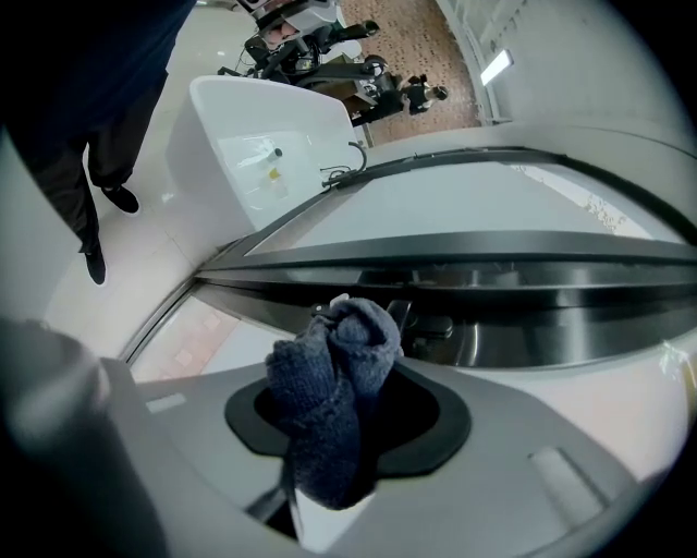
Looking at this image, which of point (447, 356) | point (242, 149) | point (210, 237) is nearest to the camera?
point (447, 356)

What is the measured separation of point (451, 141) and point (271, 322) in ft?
8.940

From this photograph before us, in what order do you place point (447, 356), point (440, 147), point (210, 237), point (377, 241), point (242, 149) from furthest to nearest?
point (440, 147) → point (210, 237) → point (242, 149) → point (377, 241) → point (447, 356)

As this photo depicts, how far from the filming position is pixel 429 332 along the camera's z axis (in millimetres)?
171

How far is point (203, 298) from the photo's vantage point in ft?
1.544

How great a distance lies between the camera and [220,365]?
237 millimetres

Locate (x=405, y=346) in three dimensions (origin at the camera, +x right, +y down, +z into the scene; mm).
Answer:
(66, 84, 176)

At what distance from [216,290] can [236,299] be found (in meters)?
0.178

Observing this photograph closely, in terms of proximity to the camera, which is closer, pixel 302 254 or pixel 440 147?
pixel 302 254

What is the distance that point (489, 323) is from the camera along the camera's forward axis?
150mm

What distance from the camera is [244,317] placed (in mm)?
319

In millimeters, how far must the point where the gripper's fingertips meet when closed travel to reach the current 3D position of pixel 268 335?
217

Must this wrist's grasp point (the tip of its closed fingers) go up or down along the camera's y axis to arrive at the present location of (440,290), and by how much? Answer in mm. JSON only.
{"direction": "up", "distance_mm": 33}

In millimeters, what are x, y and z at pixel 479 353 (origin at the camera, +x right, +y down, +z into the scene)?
(139, 85, 137)

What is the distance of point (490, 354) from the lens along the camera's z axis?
5.15 inches

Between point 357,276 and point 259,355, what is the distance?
21.0 cm

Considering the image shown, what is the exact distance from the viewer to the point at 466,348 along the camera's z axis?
14.7 cm

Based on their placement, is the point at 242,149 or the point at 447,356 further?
the point at 242,149

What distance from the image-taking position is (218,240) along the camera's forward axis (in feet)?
2.177

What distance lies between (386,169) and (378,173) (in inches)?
3.38

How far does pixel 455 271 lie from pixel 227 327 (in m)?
0.453

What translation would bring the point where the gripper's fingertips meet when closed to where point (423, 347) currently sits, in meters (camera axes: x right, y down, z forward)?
(0.091, 0.030, 0.061)

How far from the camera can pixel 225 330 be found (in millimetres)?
309

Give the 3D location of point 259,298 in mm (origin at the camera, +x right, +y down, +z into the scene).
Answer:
(-204, 57, 349)

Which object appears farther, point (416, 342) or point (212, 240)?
point (212, 240)

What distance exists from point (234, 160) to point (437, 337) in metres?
0.798

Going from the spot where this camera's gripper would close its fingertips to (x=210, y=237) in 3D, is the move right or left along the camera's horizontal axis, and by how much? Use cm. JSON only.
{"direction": "left", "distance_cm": 65.9}
